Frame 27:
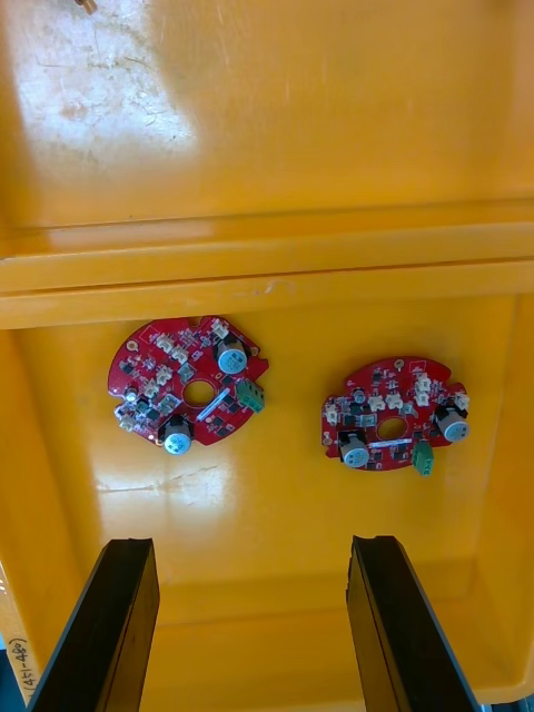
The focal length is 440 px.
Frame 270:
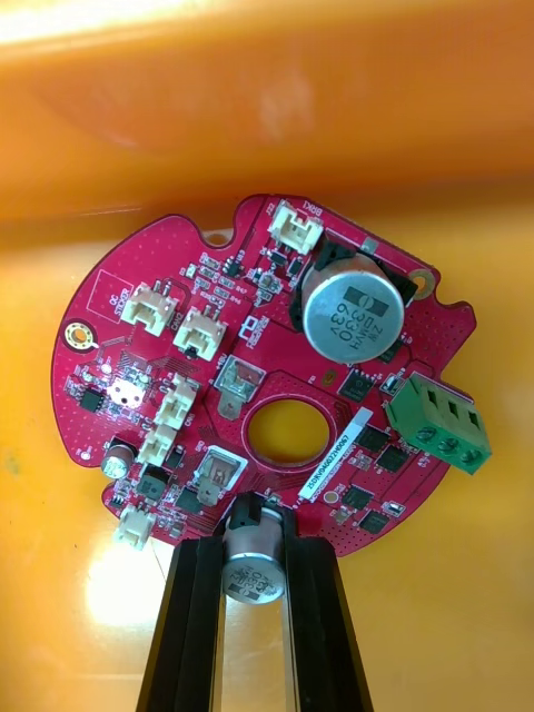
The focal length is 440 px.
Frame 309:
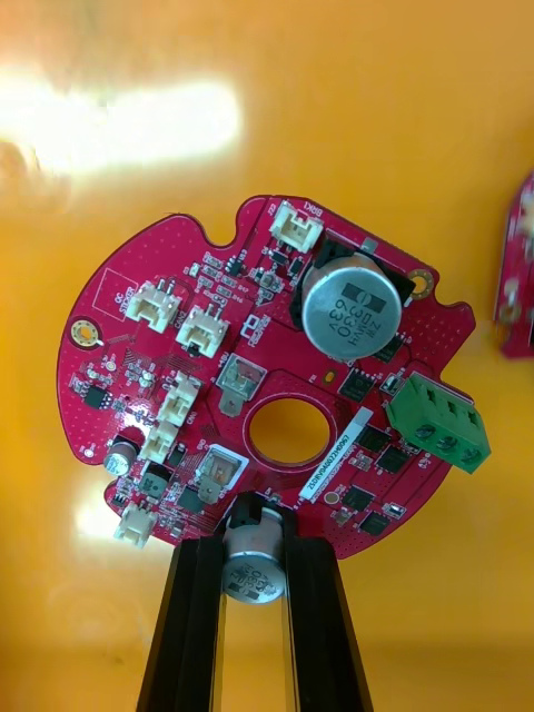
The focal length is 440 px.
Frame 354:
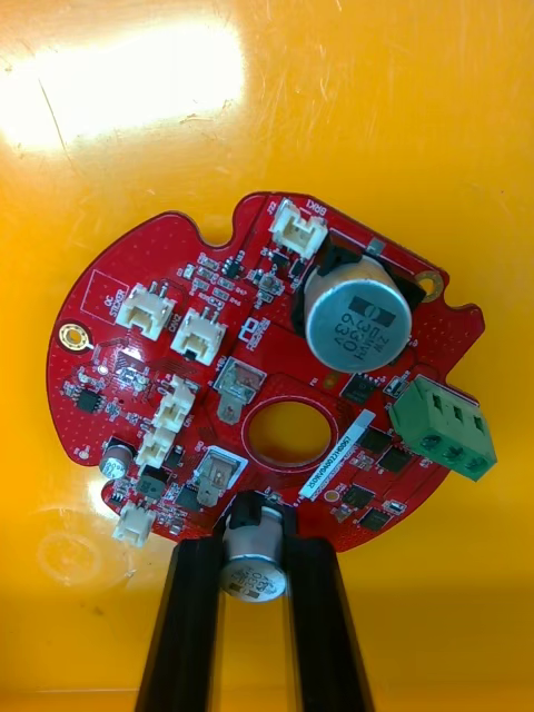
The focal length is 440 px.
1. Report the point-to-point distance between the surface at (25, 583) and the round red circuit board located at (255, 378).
10.3 centimetres
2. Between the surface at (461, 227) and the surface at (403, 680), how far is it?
14.0 centimetres
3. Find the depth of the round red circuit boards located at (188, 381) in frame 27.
26.1 centimetres
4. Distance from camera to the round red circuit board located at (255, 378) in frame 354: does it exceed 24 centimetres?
No
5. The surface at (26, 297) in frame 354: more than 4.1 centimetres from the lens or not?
Yes
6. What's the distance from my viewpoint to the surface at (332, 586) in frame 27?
34.2 centimetres
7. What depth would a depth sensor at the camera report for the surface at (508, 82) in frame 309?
10.7 centimetres
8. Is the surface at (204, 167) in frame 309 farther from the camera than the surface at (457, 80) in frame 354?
Yes
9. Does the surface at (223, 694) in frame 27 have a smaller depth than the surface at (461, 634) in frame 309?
No
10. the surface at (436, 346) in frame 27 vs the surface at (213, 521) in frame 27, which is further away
The surface at (213, 521) in frame 27
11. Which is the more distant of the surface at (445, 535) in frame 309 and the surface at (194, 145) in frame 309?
The surface at (445, 535) in frame 309
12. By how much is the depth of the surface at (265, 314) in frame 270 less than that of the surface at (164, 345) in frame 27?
15.5 centimetres
